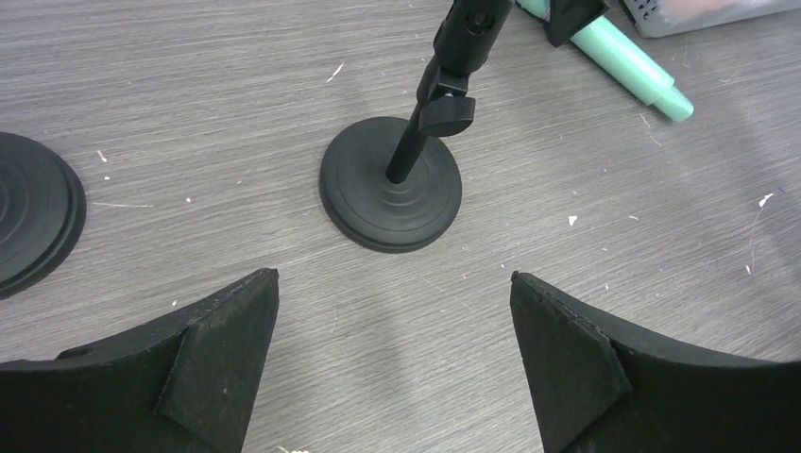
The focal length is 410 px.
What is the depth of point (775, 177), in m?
0.42
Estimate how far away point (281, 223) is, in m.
0.30
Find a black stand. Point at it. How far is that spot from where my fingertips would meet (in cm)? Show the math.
Where the fingertips would meet: pixel (393, 277), depth ≈ 14.9 cm
Black stand: pixel (42, 198), depth ≈ 25.2 cm
Ahead = object depth − fingertip depth = 25.2 − 14.9 = 10.3 cm
Right of the fingertips ≈ -22.1 cm
Down from the fingertips ≈ -3.7 cm
Distance = √(ahead² + right² + down²) = √(10.3² + (-22.1)² + (-3.7)²) = 24.7 cm
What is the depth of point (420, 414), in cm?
27.6
